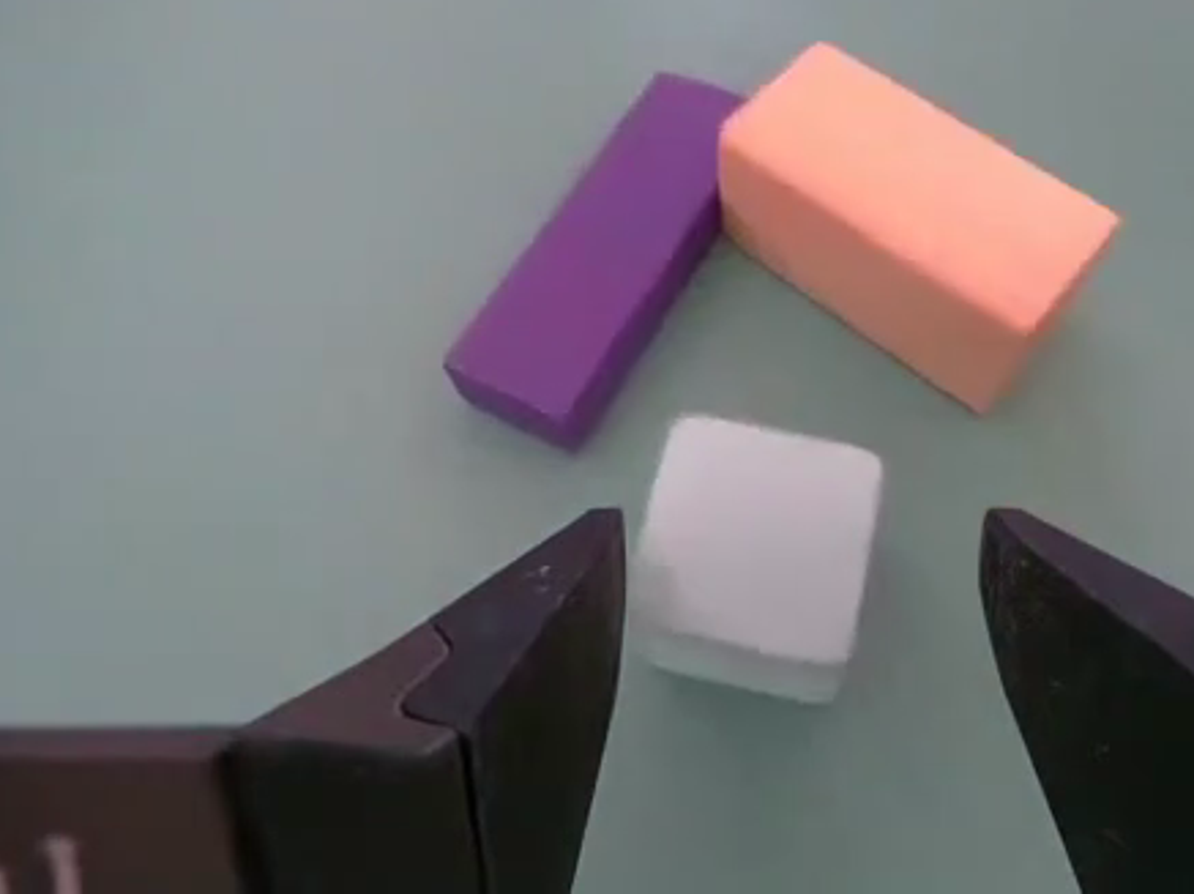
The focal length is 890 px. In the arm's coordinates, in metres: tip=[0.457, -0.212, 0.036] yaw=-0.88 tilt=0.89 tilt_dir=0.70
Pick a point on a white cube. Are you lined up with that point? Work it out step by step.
White cube: at (758, 559)
Spot straight below the gripper: (804, 567)
Gap right in the image ≈ -0.005 m
Gap up in the image ≈ 0.002 m
Image right, in the arm's axes = (cos(yaw), sin(yaw)) = (cos(-0.88), sin(-0.88)) = (0.637, -0.771)
Image up, in the arm's axes = (-sin(yaw), cos(yaw)) = (0.771, 0.637)
Move = gap right * image right + gap up * image up = -0.005 * (0.637, -0.771) + 0.002 * (0.771, 0.637) = (-0.002, 0.005) m
New position = tip + move = (0.457, -0.212) + (-0.002, 0.005) = (0.455, -0.207) m
Length of the move = sqrt((-0.002)^2 + 0.005^2) = 0.005 m
Lined up (within 0.02 m)? 0.005 < 0.02, so yes
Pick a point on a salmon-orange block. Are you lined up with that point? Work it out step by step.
Salmon-orange block: at (919, 220)
Spot straight below the gripper: (804, 567)
Gap right in the image ≈ 0.021 m
Gap up in the image ≈ 0.055 m
Image right, in the arm's axes = (cos(yaw), sin(yaw)) = (cos(-0.88), sin(-0.88)) = (0.637, -0.771)
Image up, in the arm's axes = (-sin(yaw), cos(yaw)) = (0.771, 0.637)
Move = gap right * image right + gap up * image up = 0.021 * (0.637, -0.771) + 0.055 * (0.771, 0.637) = (0.056, 0.019) m
New position = tip + move = (0.457, -0.212) + (0.056, 0.019) = (0.513, -0.193) m
Length of the move = sqrt(0.056^2 + 0.019^2) = 0.059 m
Lined up (within 0.02 m)? 0.059 >= 0.02, so no
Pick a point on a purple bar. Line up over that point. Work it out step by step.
Purple bar: at (594, 293)
Spot straight below the gripper: (804, 567)
Gap right in the image ≈ -0.031 m
Gap up in the image ≈ 0.053 m
Image right, in the arm's axes = (cos(yaw), sin(yaw)) = (cos(-0.88), sin(-0.88)) = (0.637, -0.771)
Image up, in the arm's axes = (-sin(yaw), cos(yaw)) = (0.771, 0.637)
Move = gap right * image right + gap up * image up = -0.031 * (0.637, -0.771) + 0.053 * (0.771, 0.637) = (0.021, 0.058) m
New position = tip + move = (0.457, -0.212) + (0.021, 0.058) = (0.478, -0.154) m
Length of the move = sqrt(0.021^2 + 0.058^2) = 0.062 m
Lined up before moving (within 0.02 m)? 0.062 >= 0.02, so no
